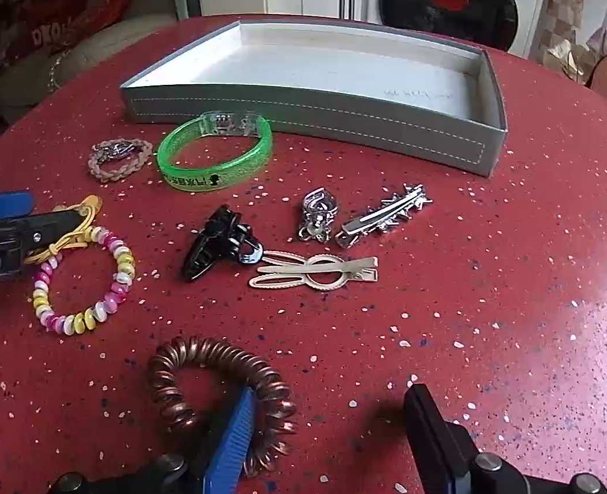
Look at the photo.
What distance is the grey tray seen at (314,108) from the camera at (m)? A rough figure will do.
0.22 m.

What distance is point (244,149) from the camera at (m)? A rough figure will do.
0.23 m.

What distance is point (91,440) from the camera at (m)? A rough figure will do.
0.11 m.

